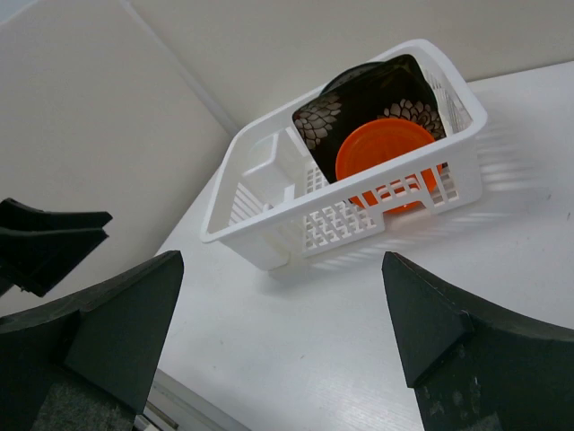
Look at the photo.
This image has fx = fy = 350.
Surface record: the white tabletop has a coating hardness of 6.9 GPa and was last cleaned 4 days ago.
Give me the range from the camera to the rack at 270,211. Around 19.4 inches.
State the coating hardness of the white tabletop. The tabletop's coating hardness is 6.9 GPa.
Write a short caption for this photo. Dishes in a white plastic basket
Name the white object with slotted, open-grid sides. It is a plastic basket.
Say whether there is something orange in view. Yes, there is.
